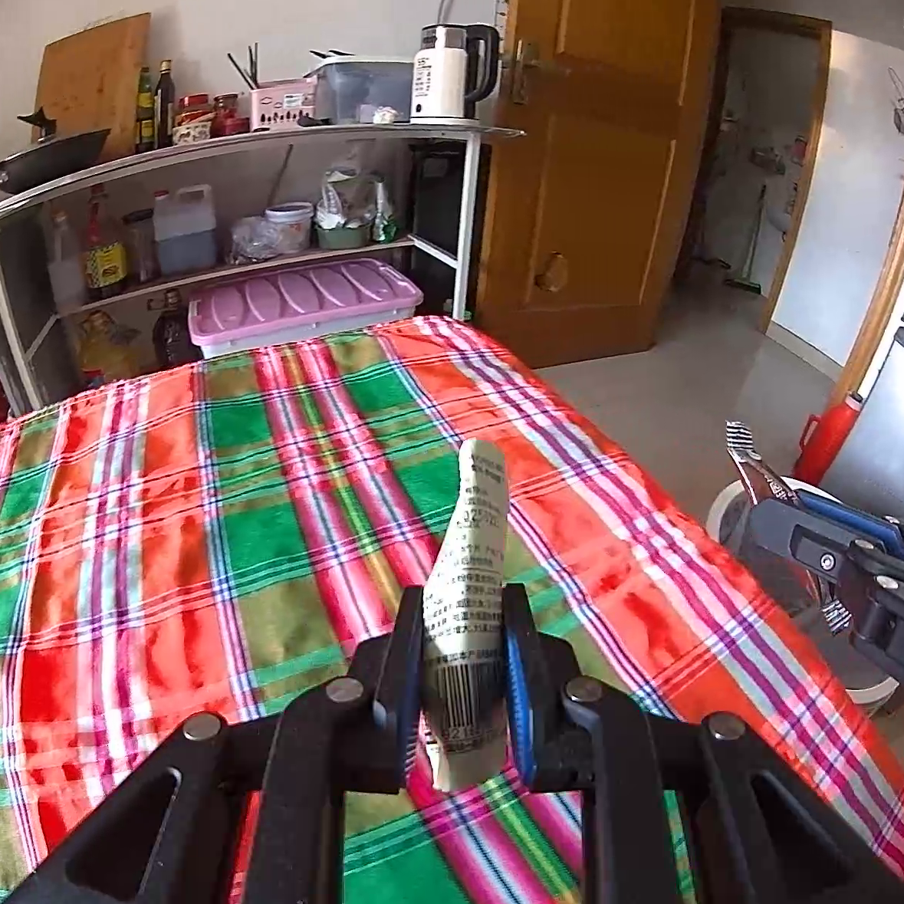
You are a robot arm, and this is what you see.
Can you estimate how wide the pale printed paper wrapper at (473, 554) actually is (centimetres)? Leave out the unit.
1.7
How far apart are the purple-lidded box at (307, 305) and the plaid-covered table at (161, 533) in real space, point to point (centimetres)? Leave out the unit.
85.2
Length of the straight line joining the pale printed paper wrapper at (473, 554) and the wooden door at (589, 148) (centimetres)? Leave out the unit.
132.8
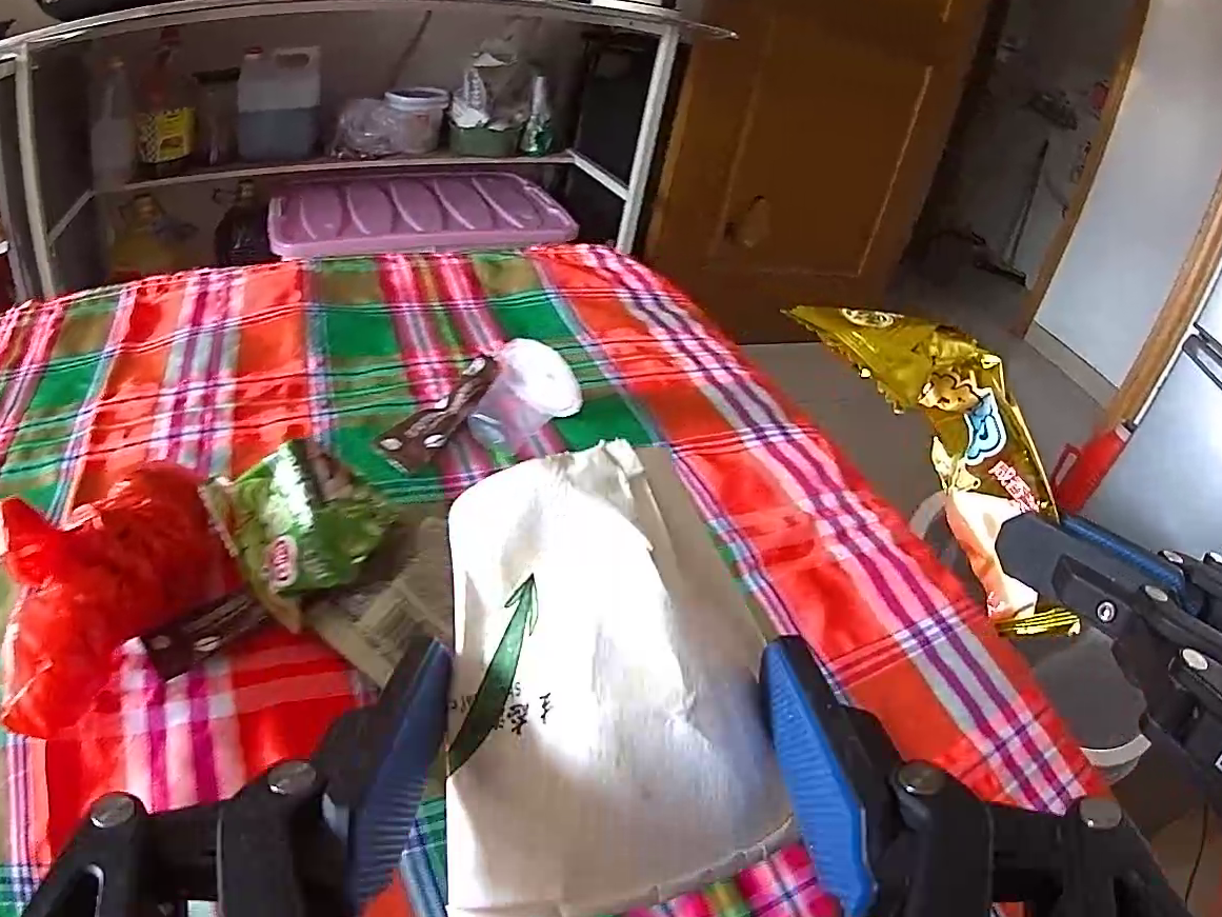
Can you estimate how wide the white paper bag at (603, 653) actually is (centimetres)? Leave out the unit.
5.5
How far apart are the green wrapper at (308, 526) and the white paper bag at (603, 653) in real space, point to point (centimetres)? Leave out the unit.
13.2
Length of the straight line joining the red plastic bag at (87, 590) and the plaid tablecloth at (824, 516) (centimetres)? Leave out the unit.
30.4
